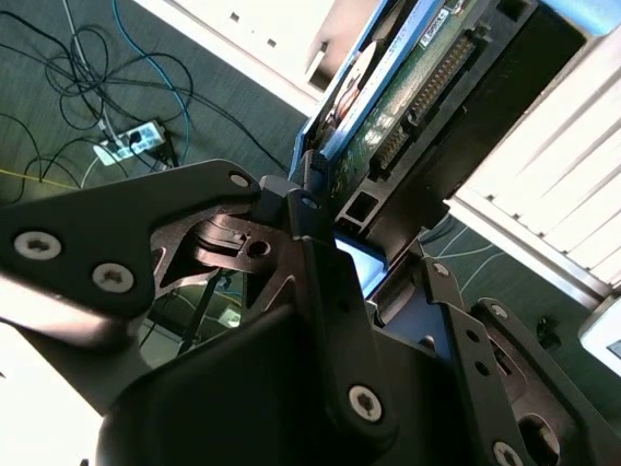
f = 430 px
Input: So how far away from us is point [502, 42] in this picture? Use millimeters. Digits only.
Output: 106
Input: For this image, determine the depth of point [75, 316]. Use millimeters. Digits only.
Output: 64
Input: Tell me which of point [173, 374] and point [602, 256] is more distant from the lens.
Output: point [602, 256]
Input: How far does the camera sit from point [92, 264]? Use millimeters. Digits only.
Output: 70
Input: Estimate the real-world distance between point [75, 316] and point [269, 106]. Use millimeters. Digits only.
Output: 1292
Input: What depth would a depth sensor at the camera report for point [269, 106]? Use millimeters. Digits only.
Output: 1292
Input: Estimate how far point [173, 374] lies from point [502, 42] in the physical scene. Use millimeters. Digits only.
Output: 105
